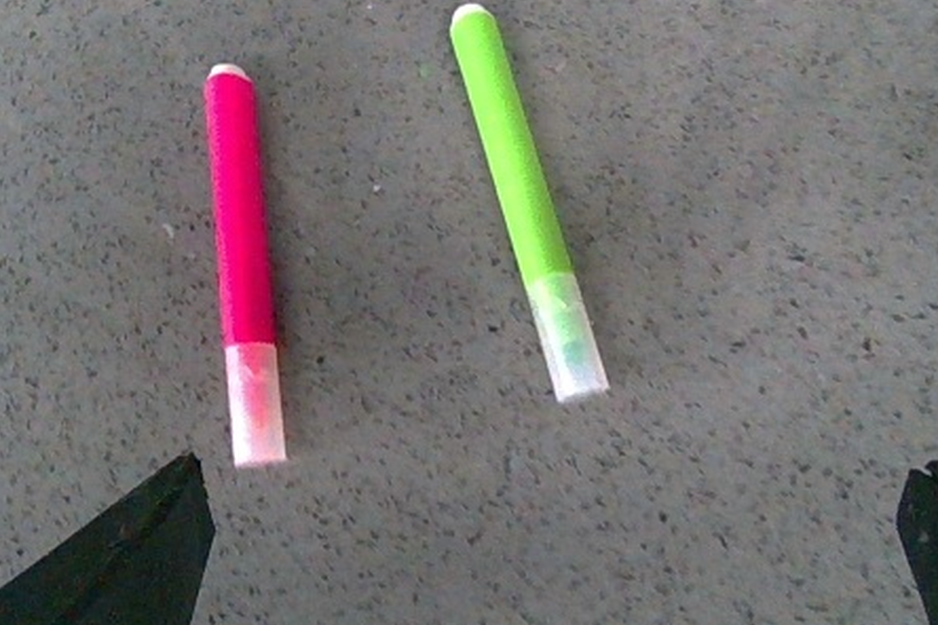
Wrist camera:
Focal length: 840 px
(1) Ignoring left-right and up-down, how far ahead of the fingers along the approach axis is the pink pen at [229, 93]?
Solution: About 19.7 cm.
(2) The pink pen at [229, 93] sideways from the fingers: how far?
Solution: Maybe 8.9 cm left.
